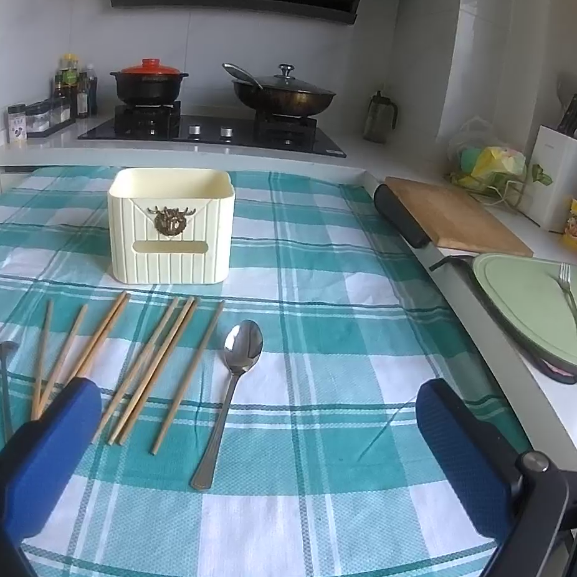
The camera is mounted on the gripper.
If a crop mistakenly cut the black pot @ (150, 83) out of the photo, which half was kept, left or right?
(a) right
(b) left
a
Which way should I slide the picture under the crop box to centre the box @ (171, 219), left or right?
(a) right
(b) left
a
